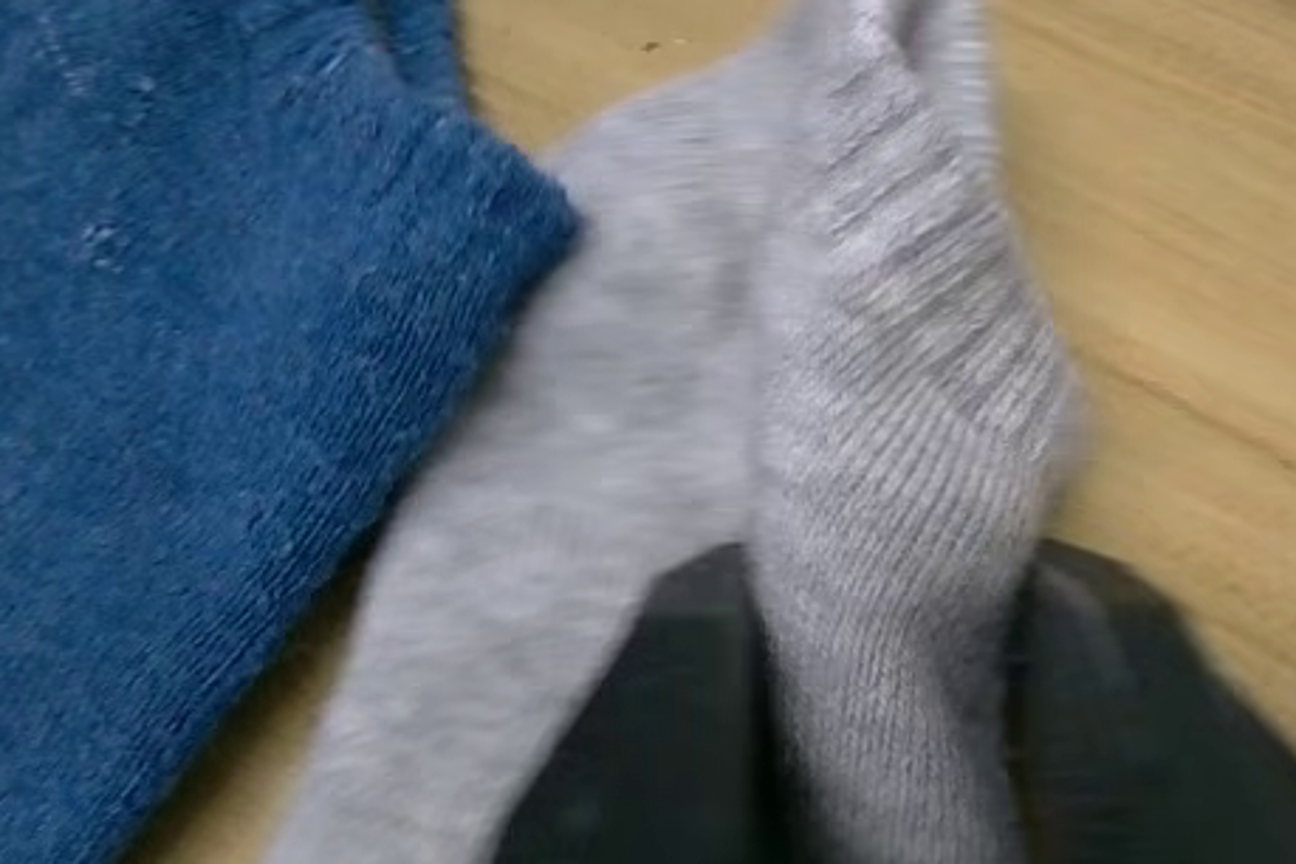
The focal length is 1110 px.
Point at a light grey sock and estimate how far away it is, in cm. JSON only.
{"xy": [916, 396], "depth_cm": 8.9}
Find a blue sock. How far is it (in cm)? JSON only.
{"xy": [213, 247], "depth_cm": 12.8}
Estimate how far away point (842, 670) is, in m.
0.082
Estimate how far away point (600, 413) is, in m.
0.119
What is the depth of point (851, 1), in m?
0.105
